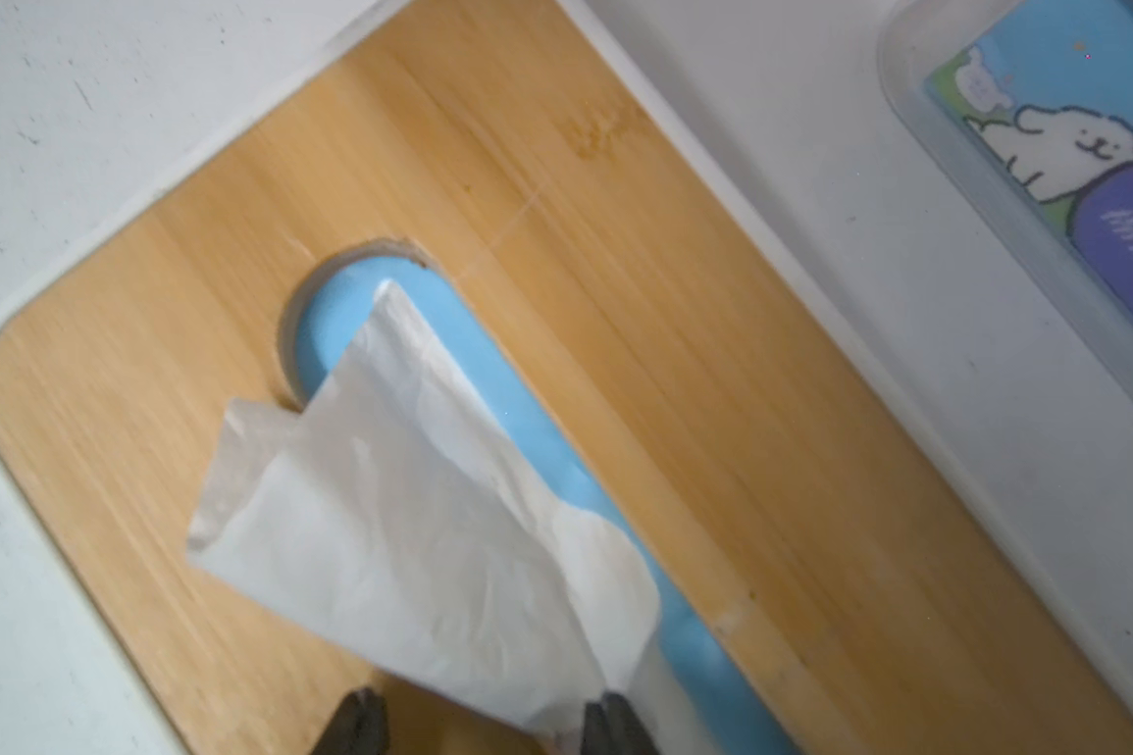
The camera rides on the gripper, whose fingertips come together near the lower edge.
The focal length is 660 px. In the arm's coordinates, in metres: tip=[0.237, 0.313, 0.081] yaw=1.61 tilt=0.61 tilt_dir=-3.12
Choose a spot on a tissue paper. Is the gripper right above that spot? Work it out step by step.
Tissue paper: at (423, 542)
Spot straight below the gripper: (476, 729)
Error right in the picture: about -0.007 m
Error up in the picture: about 0.025 m
Picture right, in the arm's axes = (cos(yaw), sin(yaw)) = (cos(1.61), sin(1.61)) = (-0.039, 0.999)
Picture up, in the arm's axes = (-sin(yaw), cos(yaw)) = (-0.999, -0.039)
Move = error right * picture right + error up * picture up = -0.007 * (-0.039, 0.999) + 0.025 * (-0.999, -0.039) = (-0.025, -0.008) m
New position = tip + move = (0.237, 0.313) + (-0.025, -0.008) = (0.212, 0.305) m
Length of the move = sqrt((-0.025)^2 + (-0.008)^2) = 0.026 m
Lined up (within 0.02 m)? 0.026 >= 0.02, so no
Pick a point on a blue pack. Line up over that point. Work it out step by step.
Blue pack: at (332, 325)
Spot straight below the gripper: (476, 729)
Error right in the picture: about -0.024 m
Error up in the picture: about 0.057 m
Picture right, in the arm's axes = (cos(yaw), sin(yaw)) = (cos(1.61), sin(1.61)) = (-0.039, 0.999)
Picture up, in the arm's axes = (-sin(yaw), cos(yaw)) = (-0.999, -0.039)
Move = error right * picture right + error up * picture up = -0.024 * (-0.039, 0.999) + 0.057 * (-0.999, -0.039) = (-0.056, -0.026) m
New position = tip + move = (0.237, 0.313) + (-0.056, -0.026) = (0.181, 0.287) m
Length of the move = sqrt((-0.056)^2 + (-0.026)^2) = 0.062 m
Lined up before moving (within 0.02 m)? 0.062 >= 0.02, so no
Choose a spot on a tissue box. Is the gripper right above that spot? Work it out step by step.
Tissue box: at (546, 156)
Spot straight below the gripper: (476, 729)
Error right in the picture: about 0.011 m
Error up in the picture: about 0.083 m
Picture right, in the arm's axes = (cos(yaw), sin(yaw)) = (cos(1.61), sin(1.61)) = (-0.039, 0.999)
Picture up, in the arm's axes = (-sin(yaw), cos(yaw)) = (-0.999, -0.039)
Move = error right * picture right + error up * picture up = 0.011 * (-0.039, 0.999) + 0.083 * (-0.999, -0.039) = (-0.083, 0.008) m
New position = tip + move = (0.237, 0.313) + (-0.083, 0.008) = (0.154, 0.321) m
Length of the move = sqrt((-0.083)^2 + 0.008^2) = 0.083 m
Lined up (within 0.02 m)? 0.083 >= 0.02, so no
